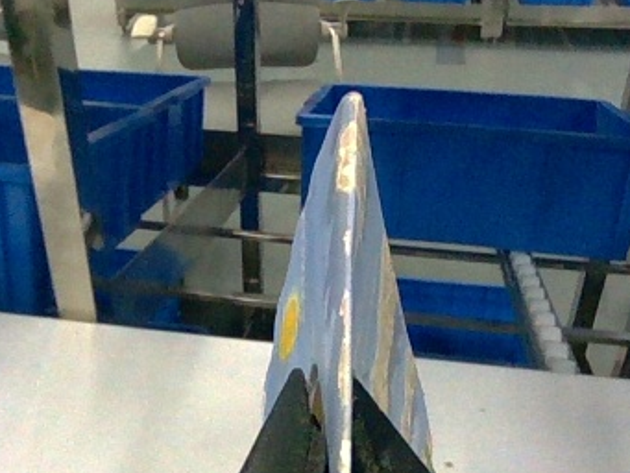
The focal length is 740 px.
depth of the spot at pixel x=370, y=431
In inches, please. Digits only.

3.3

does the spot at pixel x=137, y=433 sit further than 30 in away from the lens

No

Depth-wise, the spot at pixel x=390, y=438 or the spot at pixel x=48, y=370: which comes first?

spot at pixel x=390, y=438

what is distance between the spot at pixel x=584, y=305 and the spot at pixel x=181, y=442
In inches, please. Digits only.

40.2

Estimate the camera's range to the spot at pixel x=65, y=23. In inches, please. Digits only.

21.3

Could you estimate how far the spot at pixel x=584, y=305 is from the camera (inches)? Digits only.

54.6

